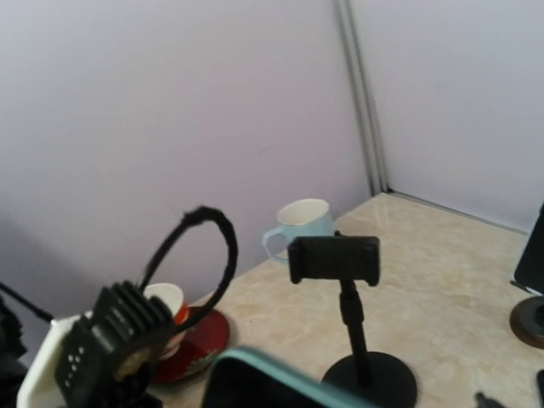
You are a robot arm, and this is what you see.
Prompt: closer one? the point at <473, 388> / the point at <14, 227>
Response: It looks like the point at <473, 388> is nearer.

Prompt: How far from the camera would you say the point at <240, 334> is?
Response: About 61.8 cm.

Prompt: Estimate the distance that separates the point at <350, 23> and the point at <36, 329>.
Response: I'd say 78.5 cm.

Prompt: Which one's nearer, the point at <350, 23> or the point at <539, 100>?
Response: That would be the point at <539, 100>.

Prompt: Please give distance of the point at <240, 334> from the point at <14, 227>.
Response: 37.0 cm

Prompt: Tell me the distance between the camera and the point at <203, 95>.
Response: 69.7 cm from the camera.

